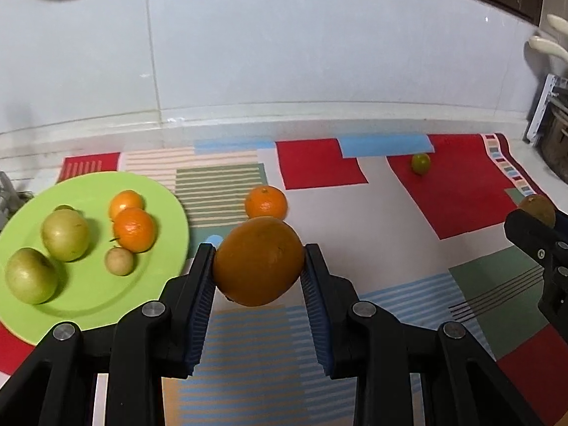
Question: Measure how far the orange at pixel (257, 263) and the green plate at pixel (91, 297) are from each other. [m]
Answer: 0.200 m

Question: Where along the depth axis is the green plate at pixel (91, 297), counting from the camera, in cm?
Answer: 21.9 cm

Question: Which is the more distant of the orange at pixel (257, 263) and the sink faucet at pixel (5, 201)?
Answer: The sink faucet

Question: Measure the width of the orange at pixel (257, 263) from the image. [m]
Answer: 0.033 m

